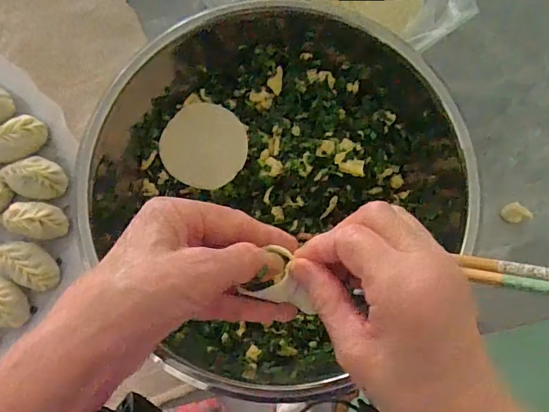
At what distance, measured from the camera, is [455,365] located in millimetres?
183

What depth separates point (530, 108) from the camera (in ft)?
1.300

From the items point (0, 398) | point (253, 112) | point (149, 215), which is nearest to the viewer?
point (0, 398)

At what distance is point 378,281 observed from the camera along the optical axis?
18.8 centimetres

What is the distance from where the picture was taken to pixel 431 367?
0.184m

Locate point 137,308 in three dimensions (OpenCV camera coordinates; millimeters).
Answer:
(-54, 41, 178)

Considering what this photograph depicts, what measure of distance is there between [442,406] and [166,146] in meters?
0.255

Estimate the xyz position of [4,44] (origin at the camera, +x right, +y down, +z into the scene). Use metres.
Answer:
(-0.228, -0.136, 0.386)

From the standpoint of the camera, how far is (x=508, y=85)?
40.0 centimetres

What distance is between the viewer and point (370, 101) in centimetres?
35.0

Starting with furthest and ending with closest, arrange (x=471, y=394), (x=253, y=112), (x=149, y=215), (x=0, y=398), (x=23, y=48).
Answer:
(x=23, y=48) > (x=253, y=112) > (x=149, y=215) > (x=471, y=394) > (x=0, y=398)

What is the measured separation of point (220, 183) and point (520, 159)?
0.255 m

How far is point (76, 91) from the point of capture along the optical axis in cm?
37.5

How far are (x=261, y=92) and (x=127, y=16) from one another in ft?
0.485

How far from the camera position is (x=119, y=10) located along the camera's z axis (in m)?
0.393

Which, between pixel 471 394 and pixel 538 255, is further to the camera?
pixel 538 255

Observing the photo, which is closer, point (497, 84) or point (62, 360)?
point (62, 360)

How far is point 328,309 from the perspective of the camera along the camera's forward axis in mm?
216

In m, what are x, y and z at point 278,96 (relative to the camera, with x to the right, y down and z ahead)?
(0.003, -0.083, 0.348)

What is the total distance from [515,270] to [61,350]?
23.6cm

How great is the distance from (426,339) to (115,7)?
0.367 metres

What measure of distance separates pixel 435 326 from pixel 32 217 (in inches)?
11.61

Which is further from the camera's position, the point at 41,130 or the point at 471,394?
the point at 41,130
